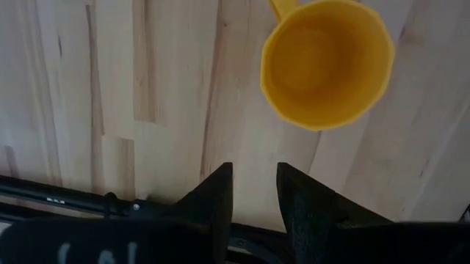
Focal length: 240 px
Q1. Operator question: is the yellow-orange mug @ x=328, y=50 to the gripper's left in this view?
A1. no

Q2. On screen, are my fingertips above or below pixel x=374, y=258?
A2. above

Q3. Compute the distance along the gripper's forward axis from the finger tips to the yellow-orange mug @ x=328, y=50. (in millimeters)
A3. 159 millimeters

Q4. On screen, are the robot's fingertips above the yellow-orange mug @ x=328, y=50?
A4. no

